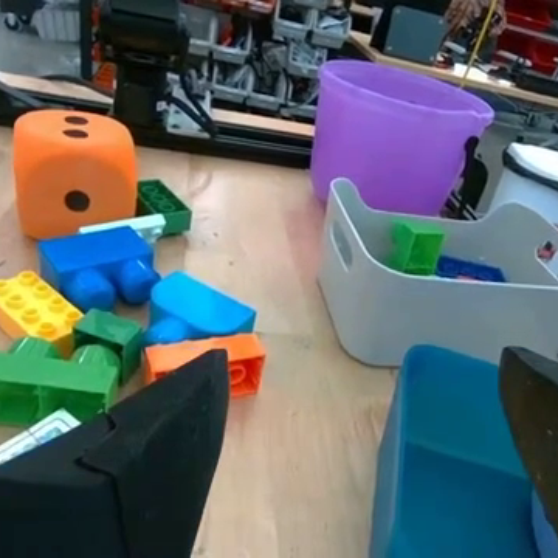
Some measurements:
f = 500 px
**If an ultrasonic sensor beside the lens pinged both, which echo would return last: the green brick located at (158, 200) or the yellow brick located at (27, 307)?**
The green brick.

**Reading the image from its top edge downward, does the green brick located at (158, 200) come after the yellow brick located at (27, 307)?**
No.

**If you removed whichever of the green brick located at (158, 200) or the yellow brick located at (27, 307) is further right in the image, which would remain?**
The yellow brick.

**Which way must the camera pan, right or left, for the green brick located at (158, 200) to arrive at the middle of the frame?**
Left.

